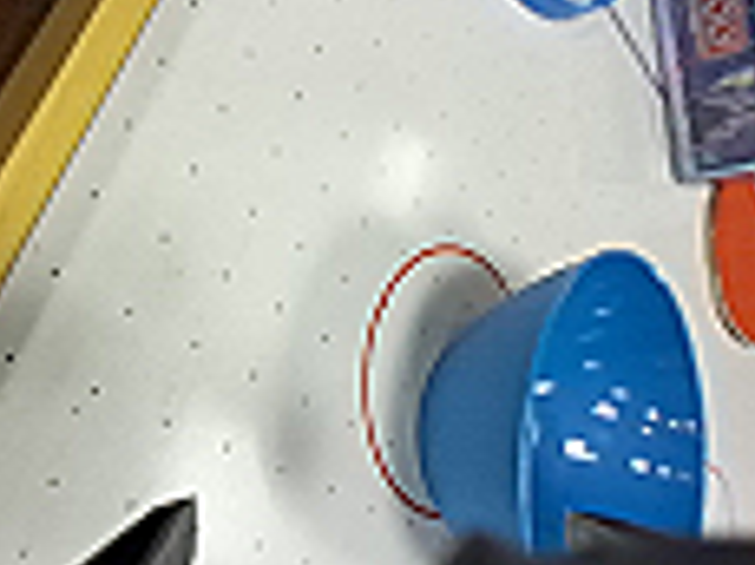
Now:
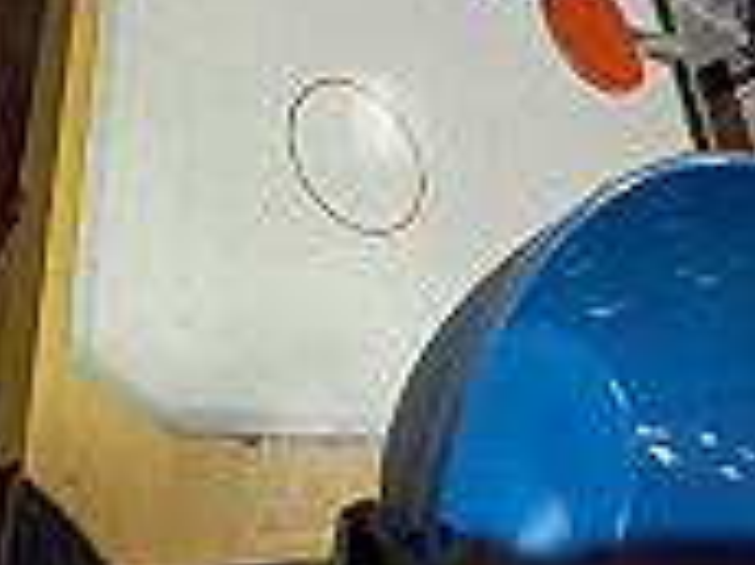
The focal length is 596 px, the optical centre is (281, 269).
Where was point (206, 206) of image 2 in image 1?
[194, 442]
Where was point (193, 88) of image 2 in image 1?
[257, 210]
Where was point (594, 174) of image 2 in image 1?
hidden
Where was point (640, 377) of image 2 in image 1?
out of view
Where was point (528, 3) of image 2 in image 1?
[696, 200]
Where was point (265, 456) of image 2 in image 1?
out of view
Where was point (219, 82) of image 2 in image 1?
[303, 209]
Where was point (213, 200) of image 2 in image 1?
[211, 429]
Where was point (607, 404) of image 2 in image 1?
out of view
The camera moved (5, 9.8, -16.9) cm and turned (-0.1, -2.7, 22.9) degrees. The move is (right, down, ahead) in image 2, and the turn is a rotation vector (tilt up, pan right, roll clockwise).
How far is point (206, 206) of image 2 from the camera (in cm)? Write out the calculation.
Match in image 1: (194, 442)
Lens distortion: small
With the camera's turn undone = (194, 442) rotated by (0.1, 2.7, -22.9) degrees = (295, 455)
Shift in y = 455 - 206 = 249 px
Pixels from centre = 455 - 269 = 186 px
Depth = (focal length * move down - pixels from centre * move ahead) / shift = (596 * 9.8 - 186 * (-16.9)) / 249 = (5840.8 - (-3143.4)) / 249 = 8984.2 / 249 = 36.1 cm
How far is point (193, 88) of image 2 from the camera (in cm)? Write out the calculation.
Match in image 1: (257, 210)
Lens distortion: small
With the camera's turn undone = (257, 210) rotated by (0.1, 2.7, -22.9) degrees = (263, 218)
Shift in y = 218 - 88 = 130 px
Pixels from centre = 218 - 269 = -51 px
Depth = (focal length * move down - pixels from centre * move ahead) / shift = (596 * 9.8 - (-51) * (-16.9)) / 130 = (5840.8 - 861.9) / 130 = 4978.9 / 130 = 38.3 cm
